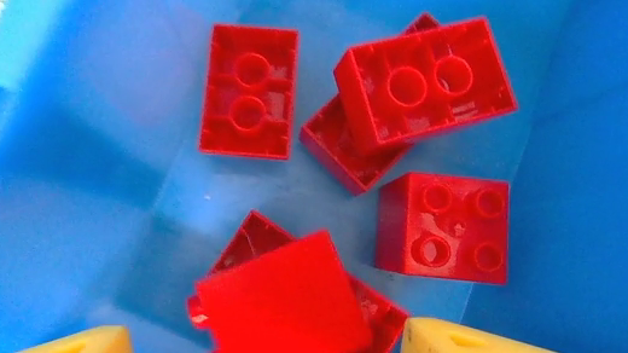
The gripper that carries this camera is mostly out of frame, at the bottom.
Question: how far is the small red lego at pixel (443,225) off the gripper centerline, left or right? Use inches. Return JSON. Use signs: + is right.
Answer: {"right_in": 2.2}

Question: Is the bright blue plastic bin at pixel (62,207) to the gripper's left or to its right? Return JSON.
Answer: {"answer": "left"}

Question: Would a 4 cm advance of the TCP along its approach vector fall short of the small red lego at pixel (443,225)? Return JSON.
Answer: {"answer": true}

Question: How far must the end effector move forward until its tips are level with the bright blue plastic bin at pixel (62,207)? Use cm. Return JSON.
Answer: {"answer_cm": 2.9}

